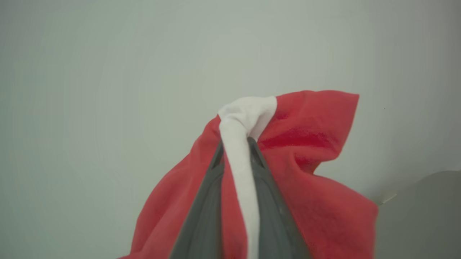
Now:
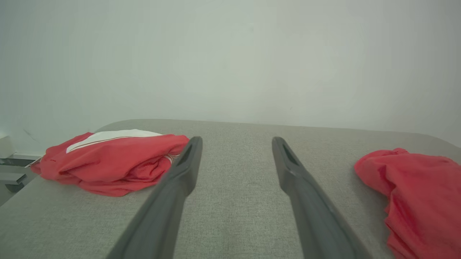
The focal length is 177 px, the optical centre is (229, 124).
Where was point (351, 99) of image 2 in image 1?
[363, 178]
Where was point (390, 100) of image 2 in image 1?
[401, 161]
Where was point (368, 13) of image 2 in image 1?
[349, 89]
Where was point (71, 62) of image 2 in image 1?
out of view
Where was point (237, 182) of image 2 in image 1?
out of view
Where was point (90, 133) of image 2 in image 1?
out of view
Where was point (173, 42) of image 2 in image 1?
[125, 204]
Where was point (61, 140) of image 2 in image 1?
out of view
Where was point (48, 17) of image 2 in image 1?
out of view
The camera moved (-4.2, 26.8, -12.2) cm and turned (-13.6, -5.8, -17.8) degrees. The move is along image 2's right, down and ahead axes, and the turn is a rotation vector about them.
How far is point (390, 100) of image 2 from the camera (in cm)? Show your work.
In image 1: (401, 161)
Lens distortion: too large to triangulate
Depth ≈ 67.1 cm
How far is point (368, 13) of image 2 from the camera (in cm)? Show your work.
In image 1: (349, 89)
Lens distortion: too large to triangulate
Depth ≈ 54.3 cm
